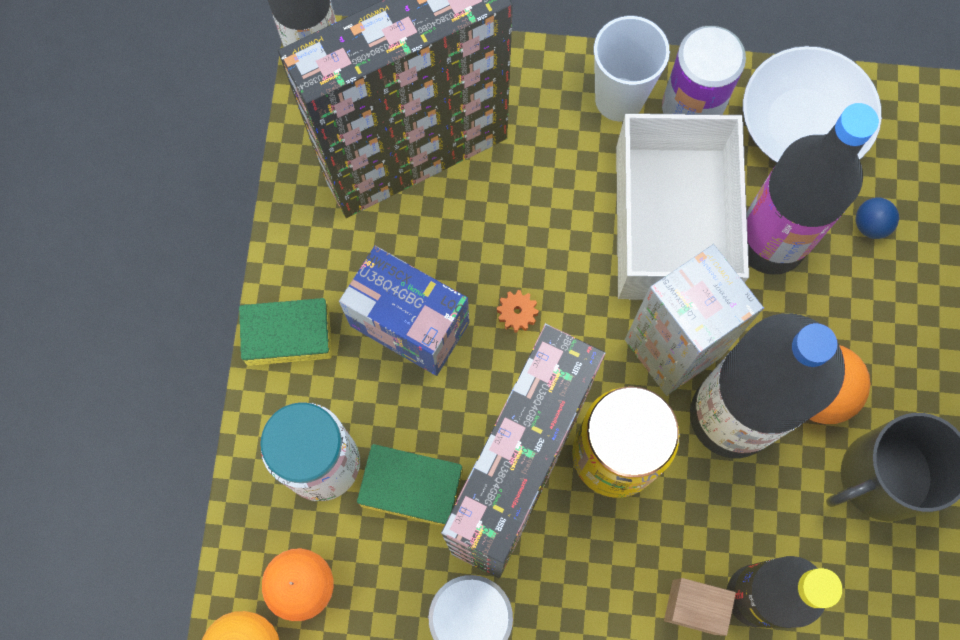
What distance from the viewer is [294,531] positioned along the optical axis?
115.8cm

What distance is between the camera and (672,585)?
3.729ft

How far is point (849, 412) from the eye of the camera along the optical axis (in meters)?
1.13

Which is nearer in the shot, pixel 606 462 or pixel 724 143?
pixel 606 462

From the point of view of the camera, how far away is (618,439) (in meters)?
1.03

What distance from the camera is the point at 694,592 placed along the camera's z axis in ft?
3.57

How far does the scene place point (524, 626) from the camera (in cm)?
113.4

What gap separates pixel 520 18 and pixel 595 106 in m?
0.75

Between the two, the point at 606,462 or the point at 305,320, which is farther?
the point at 305,320

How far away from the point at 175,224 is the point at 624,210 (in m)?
0.95

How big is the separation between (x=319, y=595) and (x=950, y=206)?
76.1cm

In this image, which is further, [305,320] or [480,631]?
[305,320]

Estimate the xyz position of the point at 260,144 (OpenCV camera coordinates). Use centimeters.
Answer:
(-35.7, -28.5, 191.0)

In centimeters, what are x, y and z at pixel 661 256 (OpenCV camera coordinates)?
(18.9, -6.6, 122.4)

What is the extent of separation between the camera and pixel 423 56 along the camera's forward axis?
3.261ft

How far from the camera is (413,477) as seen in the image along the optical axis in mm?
1136

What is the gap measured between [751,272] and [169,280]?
3.270ft
